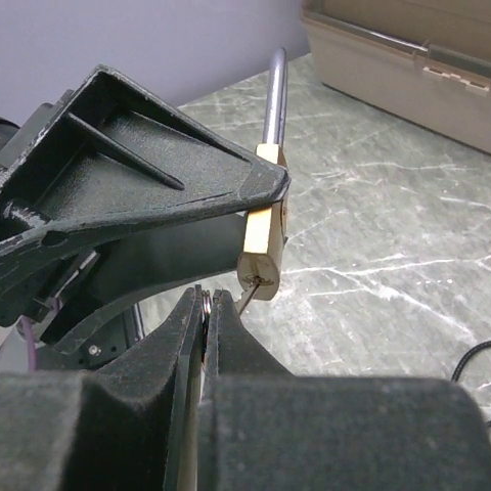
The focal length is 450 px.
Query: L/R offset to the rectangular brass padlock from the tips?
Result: Right 2 centimetres.
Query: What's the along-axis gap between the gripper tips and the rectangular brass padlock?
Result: About 2 centimetres.
